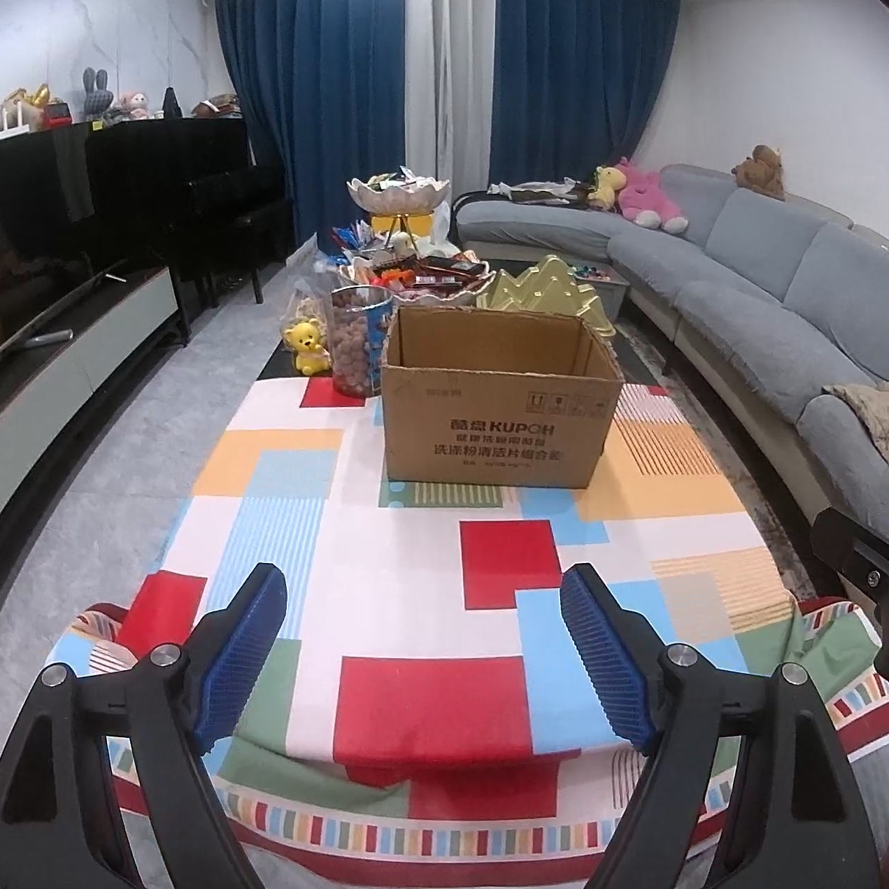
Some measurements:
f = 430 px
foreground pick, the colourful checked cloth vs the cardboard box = the colourful checked cloth
